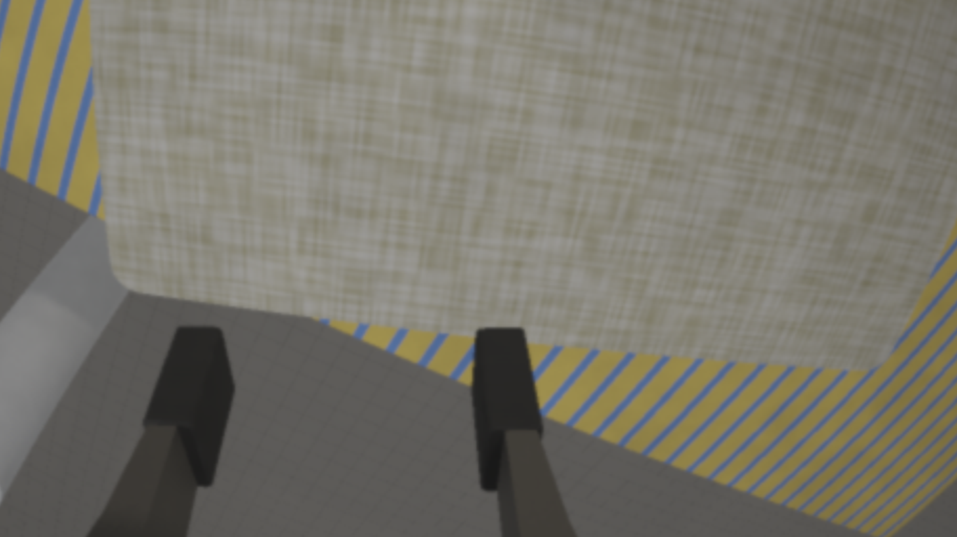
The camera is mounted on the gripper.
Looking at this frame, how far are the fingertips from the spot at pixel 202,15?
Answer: Close to 24.1 centimeters.
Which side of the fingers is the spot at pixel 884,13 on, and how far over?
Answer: About 23.9 centimeters right, I think.
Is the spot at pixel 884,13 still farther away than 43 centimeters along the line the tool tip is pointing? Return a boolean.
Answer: false
